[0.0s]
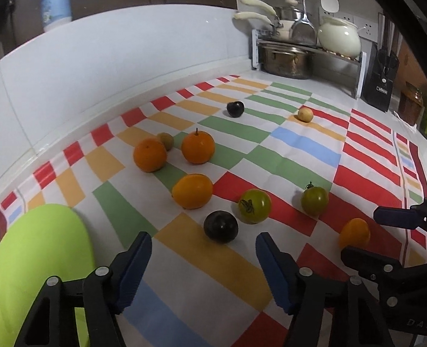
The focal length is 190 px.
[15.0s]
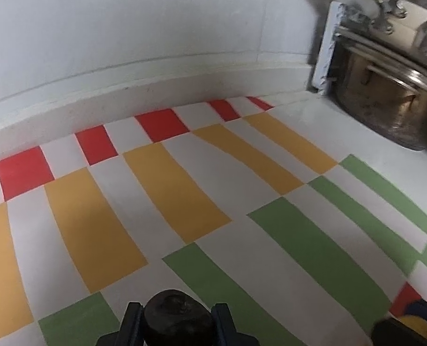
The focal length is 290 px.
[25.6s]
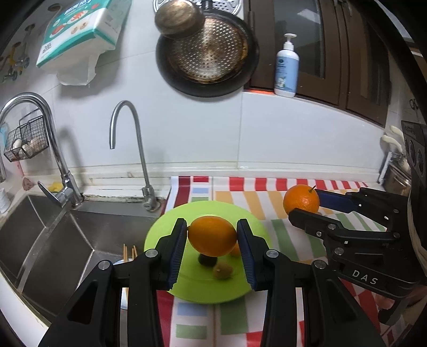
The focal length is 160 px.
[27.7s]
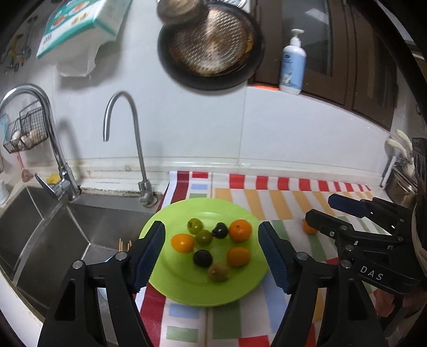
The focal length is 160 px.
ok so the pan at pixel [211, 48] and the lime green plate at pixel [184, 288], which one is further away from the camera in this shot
the pan
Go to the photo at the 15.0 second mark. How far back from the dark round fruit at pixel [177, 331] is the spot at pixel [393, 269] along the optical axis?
0.084 m
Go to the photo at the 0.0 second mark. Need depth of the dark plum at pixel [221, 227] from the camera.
0.135 m
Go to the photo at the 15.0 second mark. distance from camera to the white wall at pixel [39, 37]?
0.184 m
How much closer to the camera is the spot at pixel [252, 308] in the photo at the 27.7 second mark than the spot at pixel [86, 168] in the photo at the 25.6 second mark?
0.256 m
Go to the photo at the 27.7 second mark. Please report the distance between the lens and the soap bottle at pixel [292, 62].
0.279 m
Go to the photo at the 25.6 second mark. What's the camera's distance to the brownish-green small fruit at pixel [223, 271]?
0.211 m
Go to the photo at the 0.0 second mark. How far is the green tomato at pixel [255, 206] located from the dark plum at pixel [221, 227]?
0.033 m
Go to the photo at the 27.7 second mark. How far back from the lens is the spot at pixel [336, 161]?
0.419 m
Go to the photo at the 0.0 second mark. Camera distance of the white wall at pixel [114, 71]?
0.290 m
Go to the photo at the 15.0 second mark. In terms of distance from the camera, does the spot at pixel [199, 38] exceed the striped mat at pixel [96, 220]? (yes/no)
yes
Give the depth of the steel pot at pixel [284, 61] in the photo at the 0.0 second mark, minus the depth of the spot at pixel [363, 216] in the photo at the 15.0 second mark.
0.300 m
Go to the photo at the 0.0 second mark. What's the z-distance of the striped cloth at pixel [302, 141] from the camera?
0.250 m
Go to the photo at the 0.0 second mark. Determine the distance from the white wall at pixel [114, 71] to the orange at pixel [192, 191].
0.308 m
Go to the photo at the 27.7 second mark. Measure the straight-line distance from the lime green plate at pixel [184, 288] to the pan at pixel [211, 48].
0.406 m
